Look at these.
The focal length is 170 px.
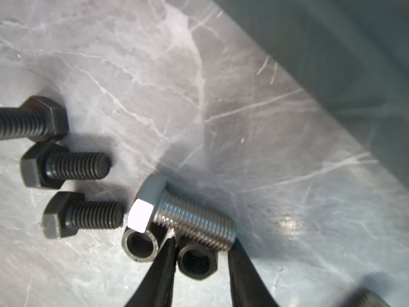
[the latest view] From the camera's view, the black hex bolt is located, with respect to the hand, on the left.
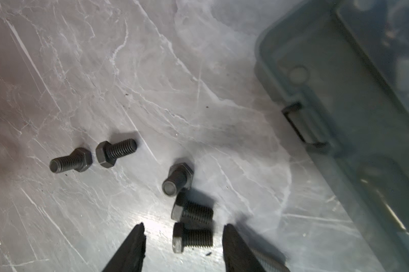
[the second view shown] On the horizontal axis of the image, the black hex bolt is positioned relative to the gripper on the left.
